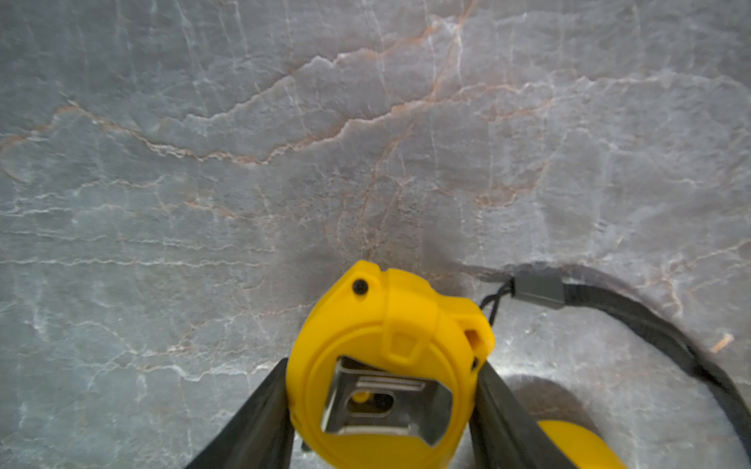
From the fingertips, how far forward (along the gripper axis) is the strap at (633, 314) (millimeters)?
Answer:
10 millimeters along the approach axis.
Give the distance from the end effector fingertips to the tape measure at (381, 321). Answer in millimeters.
Answer:
35 millimeters.
Which way and how far, horizontally and vertically, to line the fingers up with the strap at (633, 314) (millimeters)?
Answer:
Needs 94 millimeters right and 18 millimeters up to point at the strap at (633, 314).
